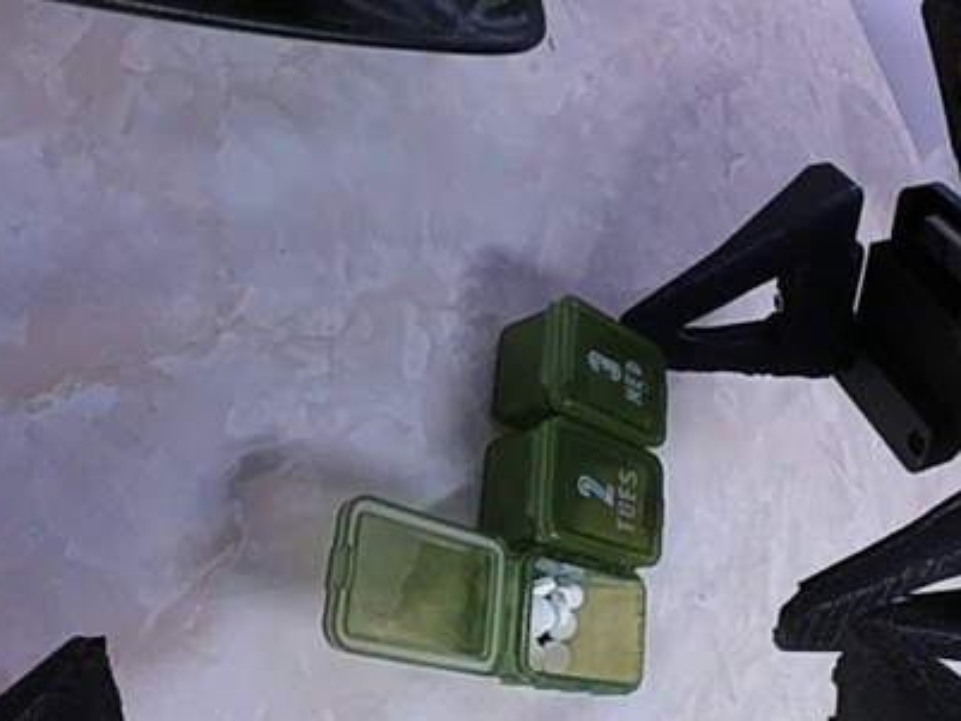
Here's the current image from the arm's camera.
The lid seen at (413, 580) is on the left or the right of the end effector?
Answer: Looks like left.
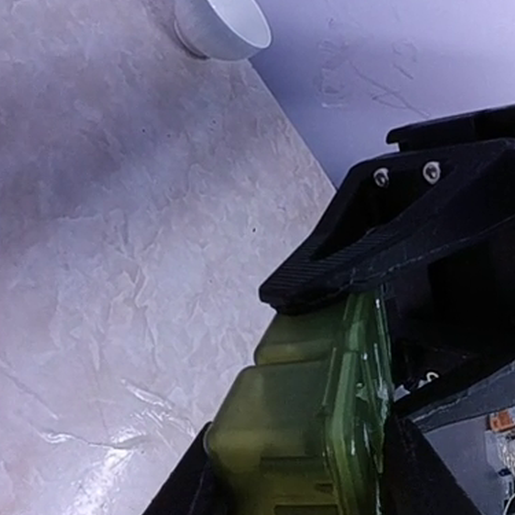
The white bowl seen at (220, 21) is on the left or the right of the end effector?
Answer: Looks like left.
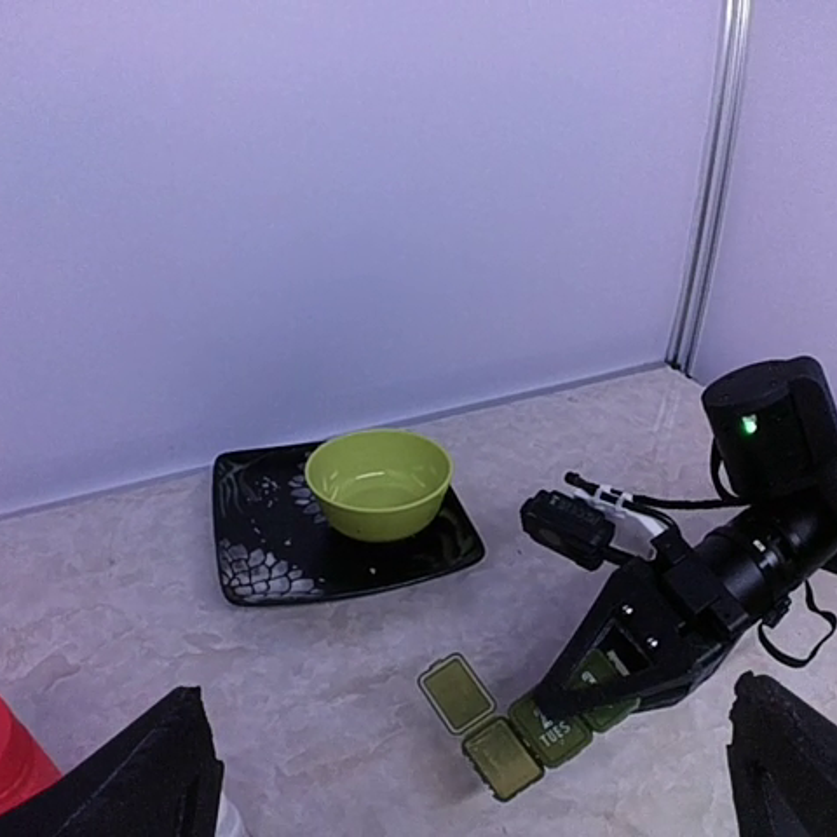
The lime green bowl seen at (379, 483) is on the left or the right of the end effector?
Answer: Looks like left.
